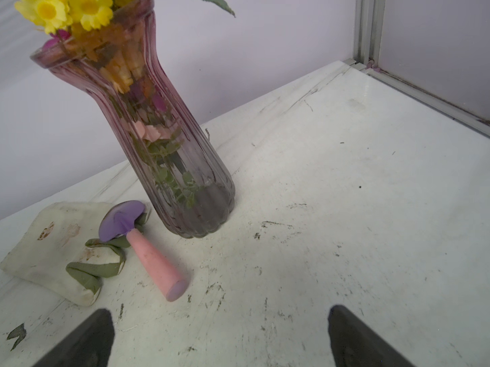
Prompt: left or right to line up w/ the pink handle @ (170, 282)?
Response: Left.

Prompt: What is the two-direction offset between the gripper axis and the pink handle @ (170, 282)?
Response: It's 1.8 in to the left and 3.7 in down.

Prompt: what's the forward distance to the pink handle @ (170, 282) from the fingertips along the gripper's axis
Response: It's 4.1 in.

